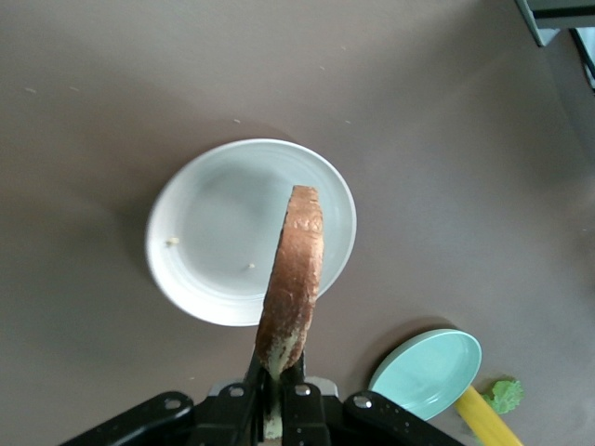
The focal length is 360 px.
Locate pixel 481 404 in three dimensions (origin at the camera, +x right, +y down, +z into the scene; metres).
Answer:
(0.304, 0.299, 0.601)

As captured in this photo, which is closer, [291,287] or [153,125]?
[291,287]

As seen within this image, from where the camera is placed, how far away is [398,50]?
32.6 centimetres

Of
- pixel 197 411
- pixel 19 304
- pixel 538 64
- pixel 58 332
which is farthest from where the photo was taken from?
pixel 538 64

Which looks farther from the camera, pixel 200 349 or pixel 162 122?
pixel 200 349

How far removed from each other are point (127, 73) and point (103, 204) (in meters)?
0.110

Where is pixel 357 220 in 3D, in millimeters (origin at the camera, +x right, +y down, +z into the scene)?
(62, -7, 396)

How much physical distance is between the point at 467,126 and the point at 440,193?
3.07 inches

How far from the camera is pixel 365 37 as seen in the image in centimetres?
31.2

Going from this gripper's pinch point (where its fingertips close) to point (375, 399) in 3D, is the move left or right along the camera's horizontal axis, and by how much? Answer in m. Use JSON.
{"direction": "right", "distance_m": 0.033}

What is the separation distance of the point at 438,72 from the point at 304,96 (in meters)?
0.138

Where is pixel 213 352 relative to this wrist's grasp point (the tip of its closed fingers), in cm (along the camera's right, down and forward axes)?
(-9.1, 8.4, 25.2)

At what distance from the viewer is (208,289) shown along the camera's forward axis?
0.357 m

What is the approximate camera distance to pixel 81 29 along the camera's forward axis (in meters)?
0.248

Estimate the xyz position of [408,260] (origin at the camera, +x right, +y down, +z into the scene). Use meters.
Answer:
(0.135, 0.042, 0.451)

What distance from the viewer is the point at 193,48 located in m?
0.275

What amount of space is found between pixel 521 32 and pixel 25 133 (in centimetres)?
45.2

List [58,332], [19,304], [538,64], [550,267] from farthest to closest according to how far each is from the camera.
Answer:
[550,267] → [538,64] → [58,332] → [19,304]

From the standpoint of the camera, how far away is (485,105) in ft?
1.254

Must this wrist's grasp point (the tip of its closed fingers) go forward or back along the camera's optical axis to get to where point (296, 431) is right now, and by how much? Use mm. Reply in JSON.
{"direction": "back", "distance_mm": 75}

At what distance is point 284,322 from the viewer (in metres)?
0.116

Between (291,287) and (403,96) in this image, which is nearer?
(291,287)

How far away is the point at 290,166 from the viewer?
333mm

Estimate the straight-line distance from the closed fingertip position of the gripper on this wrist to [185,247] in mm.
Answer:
198

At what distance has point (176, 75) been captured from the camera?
0.279 m

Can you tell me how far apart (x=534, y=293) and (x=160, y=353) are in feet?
1.839

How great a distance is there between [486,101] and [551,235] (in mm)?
263
